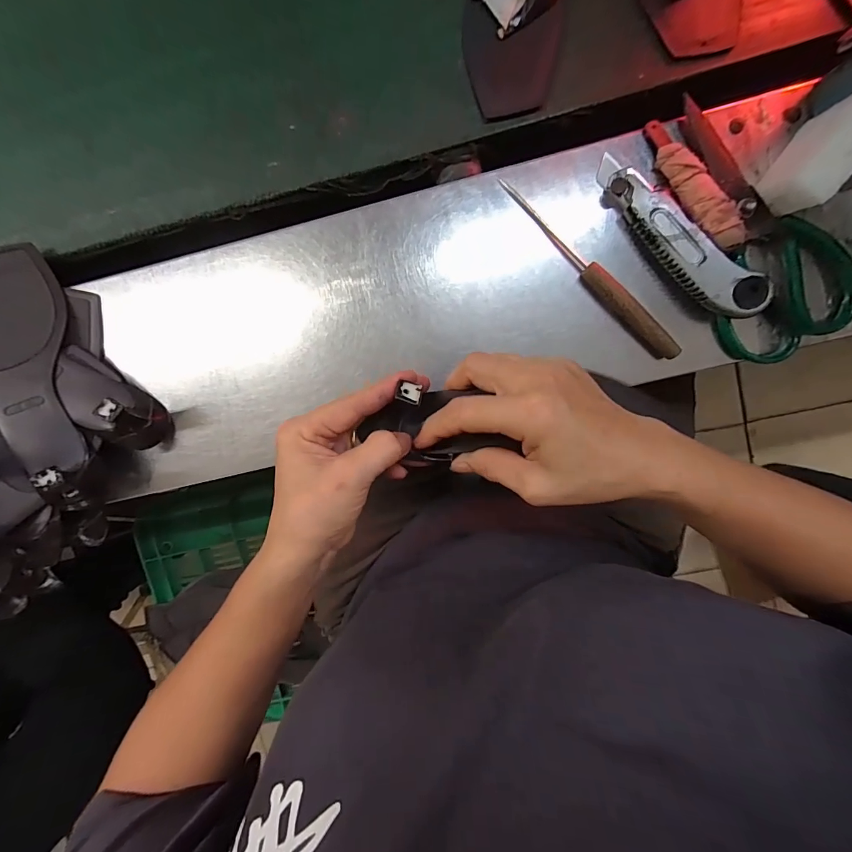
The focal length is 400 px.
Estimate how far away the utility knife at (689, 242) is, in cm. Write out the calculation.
Edges: (596, 175), (763, 311)
Physical size parallel to the image plane: about 16.4 cm
Size in pixels = sqrt((763 - 596)^2 + (311 - 175)^2) = 215 px
Depth = focal length * physical size / size in pixels = 400 * 16.4 / 215 = 30.5 cm
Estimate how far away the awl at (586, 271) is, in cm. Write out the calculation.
Edges: (499, 182), (674, 359)
Physical size parallel to the image plane: about 20.1 cm
Size in pixels = sqrt((674 - 499)^2 + (359 - 182)^2) = 249 px
Depth = focal length * physical size / size in pixels = 400 * 20.1 / 249 = 32.3 cm
